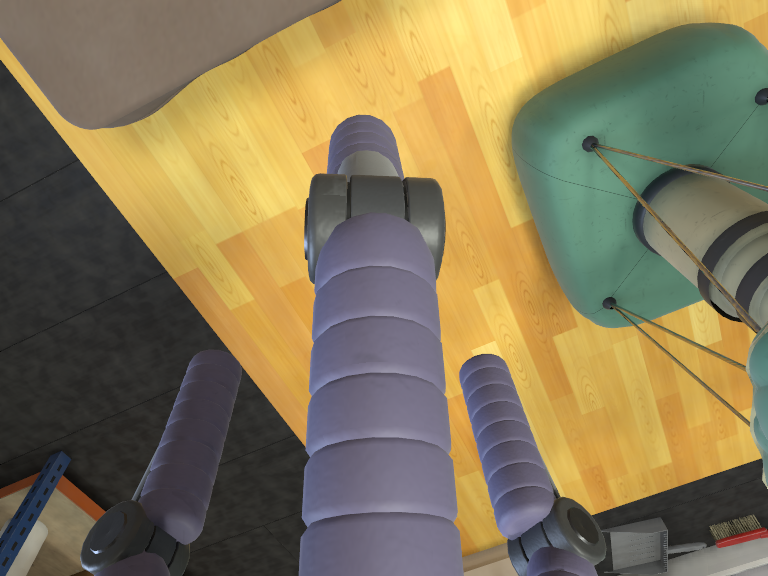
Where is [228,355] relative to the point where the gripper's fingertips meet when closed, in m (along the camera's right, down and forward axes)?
(-0.034, 0.008, 0.011)

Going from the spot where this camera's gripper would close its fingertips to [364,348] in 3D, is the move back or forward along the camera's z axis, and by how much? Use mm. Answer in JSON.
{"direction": "back", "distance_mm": 80}

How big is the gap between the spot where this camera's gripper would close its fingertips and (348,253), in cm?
7.5

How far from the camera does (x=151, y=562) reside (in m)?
0.100

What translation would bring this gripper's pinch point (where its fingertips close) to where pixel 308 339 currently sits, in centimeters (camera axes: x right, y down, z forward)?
(-18.1, 11.8, 120.9)

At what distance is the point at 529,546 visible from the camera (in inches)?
4.40

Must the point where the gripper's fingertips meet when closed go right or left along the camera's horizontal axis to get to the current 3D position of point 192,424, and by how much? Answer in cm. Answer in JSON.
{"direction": "left", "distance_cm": 3.6}

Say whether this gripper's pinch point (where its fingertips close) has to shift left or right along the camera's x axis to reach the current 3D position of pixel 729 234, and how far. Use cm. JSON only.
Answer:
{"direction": "right", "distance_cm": 50.2}

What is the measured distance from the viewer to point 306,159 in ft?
3.649

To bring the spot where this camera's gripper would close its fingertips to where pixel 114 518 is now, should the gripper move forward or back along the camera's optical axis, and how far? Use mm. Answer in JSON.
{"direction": "back", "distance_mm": 26}

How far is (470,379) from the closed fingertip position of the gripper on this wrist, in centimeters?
3.6

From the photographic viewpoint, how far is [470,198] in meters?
1.178

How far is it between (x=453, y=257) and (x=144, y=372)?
824 millimetres

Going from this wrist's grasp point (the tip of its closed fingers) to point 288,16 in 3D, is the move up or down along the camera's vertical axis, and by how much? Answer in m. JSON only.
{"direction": "up", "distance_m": 0.181}

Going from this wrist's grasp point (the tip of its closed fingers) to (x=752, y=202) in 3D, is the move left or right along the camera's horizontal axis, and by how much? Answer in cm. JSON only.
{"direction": "right", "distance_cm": 56.4}

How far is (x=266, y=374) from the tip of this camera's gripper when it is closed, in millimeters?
1308

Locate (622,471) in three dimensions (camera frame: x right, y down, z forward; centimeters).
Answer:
(73.5, 56.5, 166.0)

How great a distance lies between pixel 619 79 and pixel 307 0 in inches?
30.28

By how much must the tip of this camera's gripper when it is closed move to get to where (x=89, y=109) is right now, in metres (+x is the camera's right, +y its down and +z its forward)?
(-0.190, -0.129, 0.230)

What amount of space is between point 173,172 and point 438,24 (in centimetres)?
60.0
